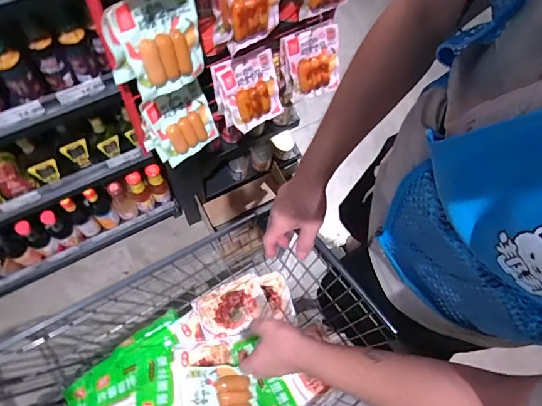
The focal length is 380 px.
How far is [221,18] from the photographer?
654 mm

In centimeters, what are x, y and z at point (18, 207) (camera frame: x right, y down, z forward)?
(-64.8, 1.2, 95.9)

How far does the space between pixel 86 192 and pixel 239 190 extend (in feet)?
1.659

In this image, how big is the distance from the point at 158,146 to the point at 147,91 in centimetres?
21.1

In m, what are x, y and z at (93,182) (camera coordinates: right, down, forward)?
(-0.487, -0.058, 1.035)

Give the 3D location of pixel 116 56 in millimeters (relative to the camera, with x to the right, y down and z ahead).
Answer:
(-244, -231, 594)

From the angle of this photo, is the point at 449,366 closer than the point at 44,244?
Yes

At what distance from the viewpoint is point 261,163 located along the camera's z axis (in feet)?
4.410

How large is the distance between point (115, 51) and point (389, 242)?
0.494 meters

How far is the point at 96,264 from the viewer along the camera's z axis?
1.335 meters

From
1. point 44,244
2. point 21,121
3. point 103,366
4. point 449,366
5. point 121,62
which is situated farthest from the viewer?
point 44,244

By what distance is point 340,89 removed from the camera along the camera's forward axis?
19.07 inches

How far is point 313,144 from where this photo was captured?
518 mm

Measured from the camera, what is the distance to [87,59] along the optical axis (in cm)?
73.2

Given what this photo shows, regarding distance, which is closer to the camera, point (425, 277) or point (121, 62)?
point (425, 277)

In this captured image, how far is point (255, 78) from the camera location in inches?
31.92

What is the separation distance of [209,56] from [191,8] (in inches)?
7.50

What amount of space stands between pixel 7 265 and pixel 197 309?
0.665 meters

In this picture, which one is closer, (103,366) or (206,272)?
(103,366)

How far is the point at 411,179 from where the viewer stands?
0.404 metres

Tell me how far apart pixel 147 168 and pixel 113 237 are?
12.72 inches

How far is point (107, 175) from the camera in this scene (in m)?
1.042

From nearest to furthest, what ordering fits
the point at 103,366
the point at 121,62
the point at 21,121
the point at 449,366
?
the point at 449,366
the point at 121,62
the point at 21,121
the point at 103,366
